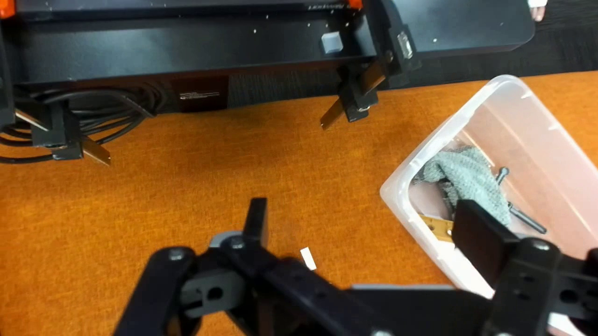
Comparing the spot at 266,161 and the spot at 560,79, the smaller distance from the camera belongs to the spot at 266,161.
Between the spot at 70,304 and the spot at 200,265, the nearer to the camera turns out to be the spot at 200,265.
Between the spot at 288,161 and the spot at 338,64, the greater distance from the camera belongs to the spot at 288,161.
